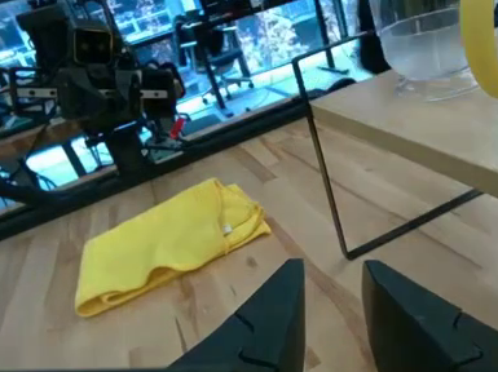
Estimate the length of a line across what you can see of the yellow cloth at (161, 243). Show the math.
True size ≈ 21.0 cm
Endpoints: (78, 285), (251, 200)
Apparent size = √((251 - 78)² + (285 - 200)²) = 193 px
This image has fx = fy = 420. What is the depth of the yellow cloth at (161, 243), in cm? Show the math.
Depth = focal length · true size / apparent size = 420 · 21.0 / 193 = 45.7 cm
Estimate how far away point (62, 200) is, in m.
0.686
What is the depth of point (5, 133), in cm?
166.5
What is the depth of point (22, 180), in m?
1.631
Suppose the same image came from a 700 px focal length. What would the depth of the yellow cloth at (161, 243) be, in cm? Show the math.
Depth = focal length · true size / apparent size = 700 · 21.0 / 193 = 76.2 cm
